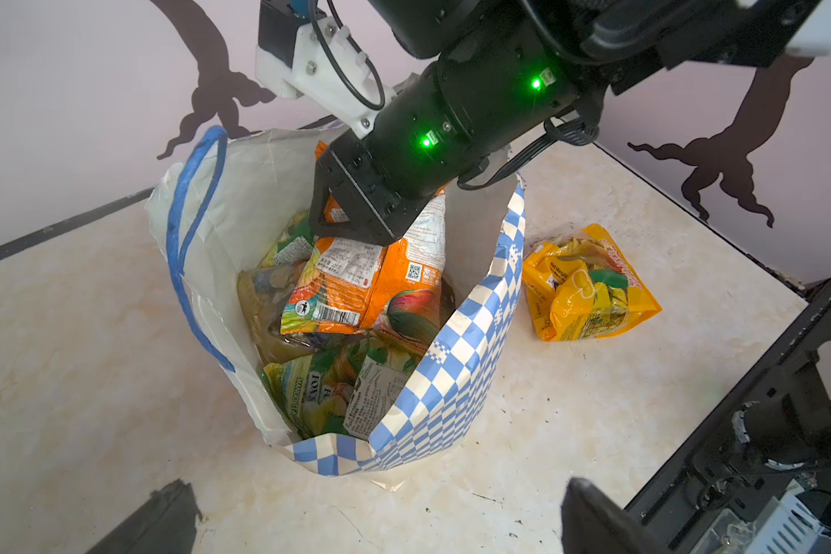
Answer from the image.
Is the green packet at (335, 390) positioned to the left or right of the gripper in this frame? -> From the hand's current position, the green packet at (335, 390) is to the left.
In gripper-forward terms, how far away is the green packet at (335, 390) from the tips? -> The along-axis distance from the fingertips to the green packet at (335, 390) works out to 23 centimeters.
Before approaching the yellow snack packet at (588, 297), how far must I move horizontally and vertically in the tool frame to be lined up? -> Aligning the claw with the yellow snack packet at (588, 297) in gripper coordinates takes 26 centimeters to the right and 12 centimeters down.
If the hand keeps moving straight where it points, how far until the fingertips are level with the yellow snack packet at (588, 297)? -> Counting only the direction the gripper points, the yellow snack packet at (588, 297) is ahead of the jaw tips by 33 centimeters.
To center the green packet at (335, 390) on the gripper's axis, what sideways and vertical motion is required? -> In gripper coordinates, pointing the fingers straight at the green packet at (335, 390) calls for a shift of 3 centimeters to the left and 16 centimeters down.
